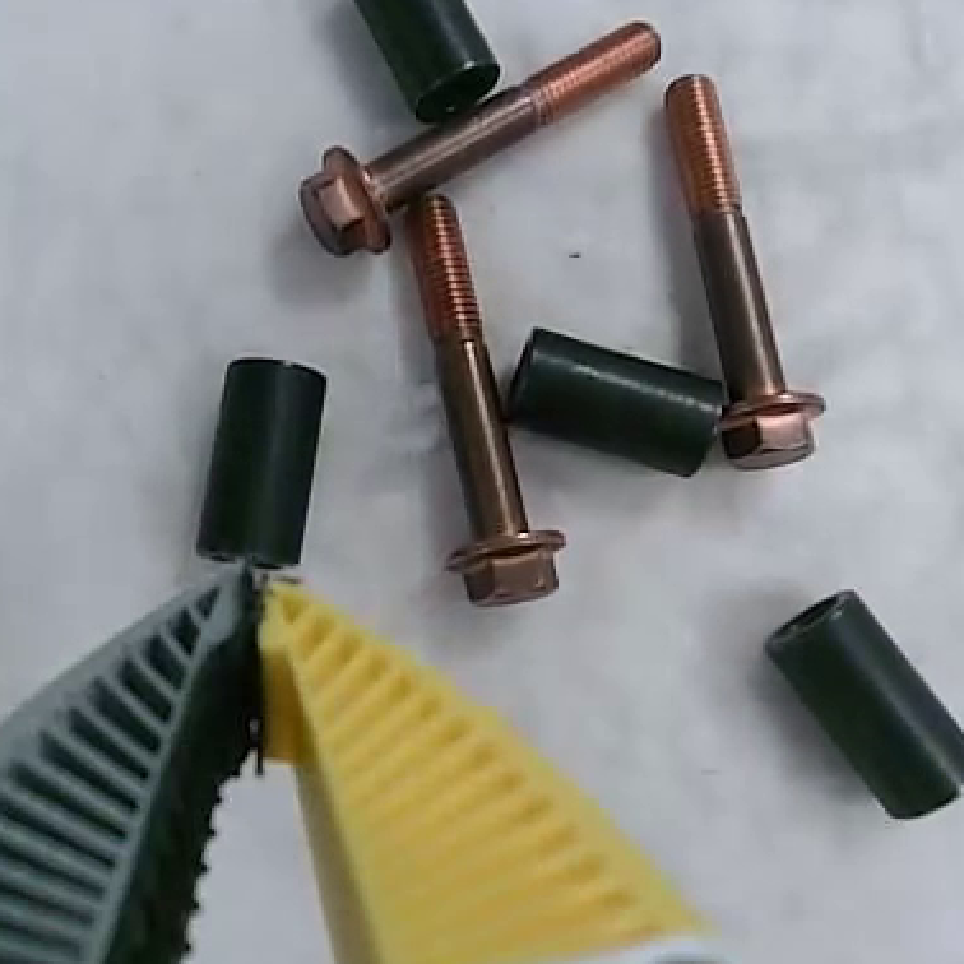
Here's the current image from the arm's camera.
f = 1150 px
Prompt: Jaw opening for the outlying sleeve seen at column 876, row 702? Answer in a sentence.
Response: Measured across, the outlying sleeve seen at column 876, row 702 comes to 2 centimetres.

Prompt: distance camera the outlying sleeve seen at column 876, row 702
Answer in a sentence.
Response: Along the camera's viewing axis, the outlying sleeve seen at column 876, row 702 is 19 centimetres out.

